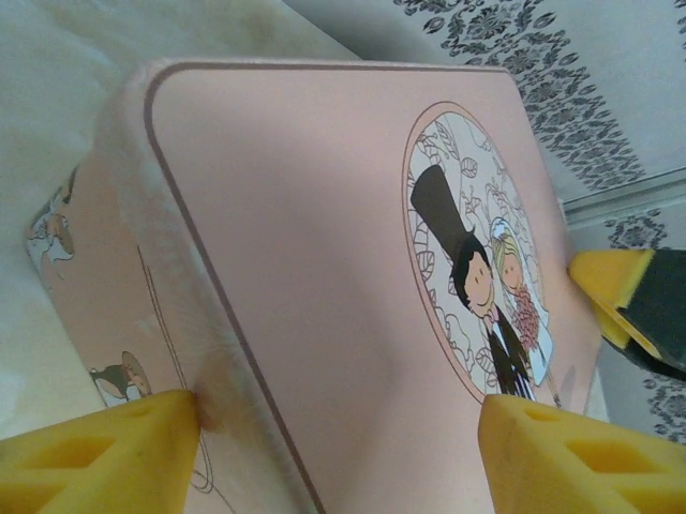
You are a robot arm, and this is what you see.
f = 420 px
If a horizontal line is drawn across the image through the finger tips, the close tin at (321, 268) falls above it.
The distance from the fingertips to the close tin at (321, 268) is 3 centimetres.
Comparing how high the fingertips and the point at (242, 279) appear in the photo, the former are lower.
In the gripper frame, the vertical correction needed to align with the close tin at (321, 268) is 3 centimetres up.
